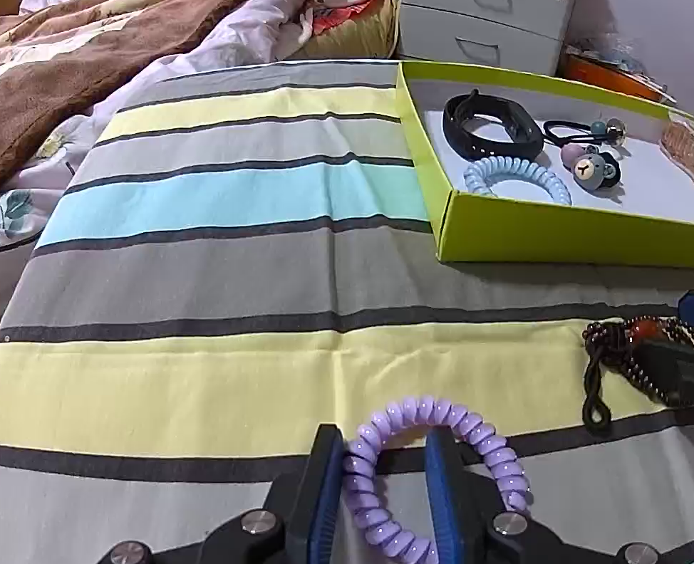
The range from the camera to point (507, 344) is 14.7 centimeters.
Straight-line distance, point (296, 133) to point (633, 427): 22.1 centimeters.
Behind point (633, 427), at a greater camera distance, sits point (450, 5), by 71.2 centimeters.
